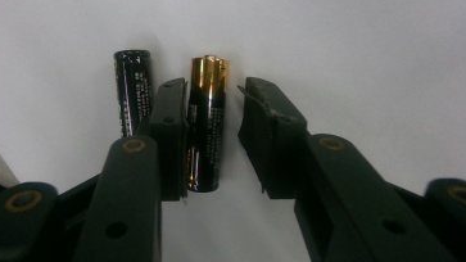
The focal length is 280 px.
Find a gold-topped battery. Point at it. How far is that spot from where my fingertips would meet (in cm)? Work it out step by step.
Where the fingertips would meet: pixel (216, 124), depth ≈ 11.2 cm
Gold-topped battery: pixel (209, 66), depth ≈ 9.2 cm
Ahead = object depth - fingertip depth = 9.2 - 11.2 = -2.0 cm
Right of the fingertips ≈ -0.4 cm
Down from the fingertips ≈ -2.0 cm
Distance = √(ahead² + right² + down²) = √((-2.0)² + (-0.4)² + (-2.0)²) = 2.9 cm
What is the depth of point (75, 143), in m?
0.124
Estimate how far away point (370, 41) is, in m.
0.102
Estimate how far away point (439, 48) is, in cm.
9.9
